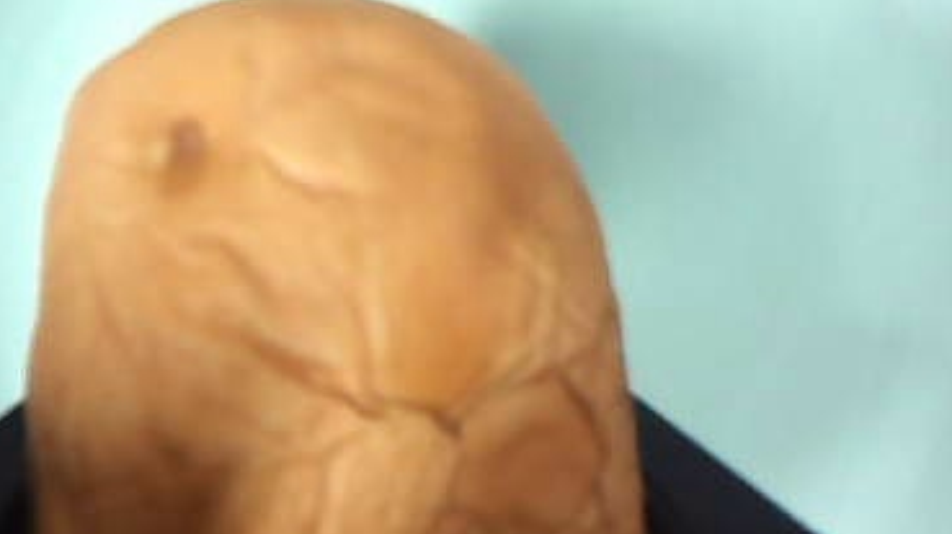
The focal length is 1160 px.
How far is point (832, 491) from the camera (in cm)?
16.1
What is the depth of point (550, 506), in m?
0.079
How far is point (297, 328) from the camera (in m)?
0.078
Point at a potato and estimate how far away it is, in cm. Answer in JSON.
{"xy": [334, 416], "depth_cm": 7.6}
